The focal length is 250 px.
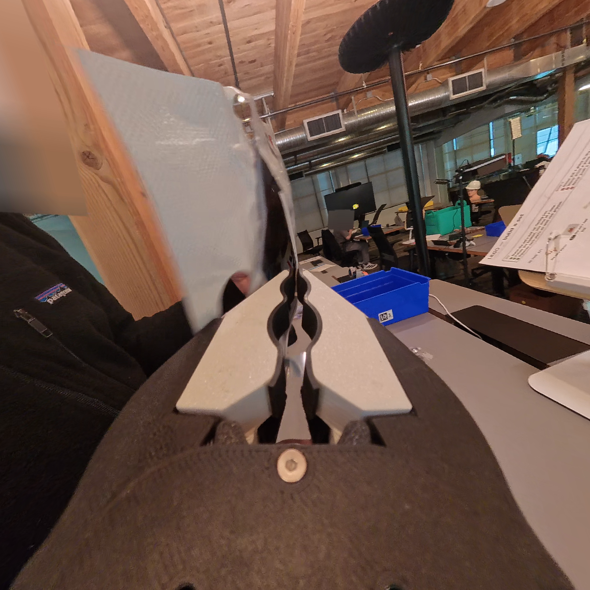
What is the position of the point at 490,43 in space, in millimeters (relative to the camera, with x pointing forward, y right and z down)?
(4201, 3324, -4268)

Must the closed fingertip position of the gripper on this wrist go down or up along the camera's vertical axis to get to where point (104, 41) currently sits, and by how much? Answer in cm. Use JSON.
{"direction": "up", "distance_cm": 244.2}

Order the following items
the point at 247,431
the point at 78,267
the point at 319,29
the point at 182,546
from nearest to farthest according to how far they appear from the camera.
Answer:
the point at 182,546 < the point at 247,431 < the point at 78,267 < the point at 319,29

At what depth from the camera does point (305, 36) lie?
10.287ft

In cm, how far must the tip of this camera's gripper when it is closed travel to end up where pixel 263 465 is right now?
11.4

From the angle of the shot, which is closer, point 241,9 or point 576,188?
point 576,188

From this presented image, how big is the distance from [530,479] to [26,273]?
0.59 meters

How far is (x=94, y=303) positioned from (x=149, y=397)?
35.8 centimetres

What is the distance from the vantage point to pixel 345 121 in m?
4.47

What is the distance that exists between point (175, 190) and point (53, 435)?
0.790 ft

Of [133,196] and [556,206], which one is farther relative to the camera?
[133,196]

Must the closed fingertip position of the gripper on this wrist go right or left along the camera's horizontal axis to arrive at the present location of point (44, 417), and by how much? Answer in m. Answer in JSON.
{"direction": "left", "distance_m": 0.201}

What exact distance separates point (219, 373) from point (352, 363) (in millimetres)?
40

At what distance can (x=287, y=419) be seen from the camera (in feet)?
1.59

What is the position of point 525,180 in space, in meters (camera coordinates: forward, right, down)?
(1.551, 1.443, -0.717)

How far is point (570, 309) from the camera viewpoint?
6.417 feet

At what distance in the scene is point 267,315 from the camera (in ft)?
0.31

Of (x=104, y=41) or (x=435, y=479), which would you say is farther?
(x=104, y=41)

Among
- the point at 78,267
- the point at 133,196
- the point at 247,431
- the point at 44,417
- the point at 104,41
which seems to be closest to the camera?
the point at 247,431

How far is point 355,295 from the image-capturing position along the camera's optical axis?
2.888 feet

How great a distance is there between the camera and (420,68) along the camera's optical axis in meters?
4.08

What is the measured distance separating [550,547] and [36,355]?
504 mm

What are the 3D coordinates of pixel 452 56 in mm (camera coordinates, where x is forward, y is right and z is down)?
(4626, 2949, -4453)

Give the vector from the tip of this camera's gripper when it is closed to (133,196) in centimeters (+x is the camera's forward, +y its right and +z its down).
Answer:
(54.8, -45.7, -26.3)

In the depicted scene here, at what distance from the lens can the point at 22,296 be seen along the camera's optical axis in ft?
0.75

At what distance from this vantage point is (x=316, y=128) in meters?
4.33

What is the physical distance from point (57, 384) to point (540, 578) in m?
0.31
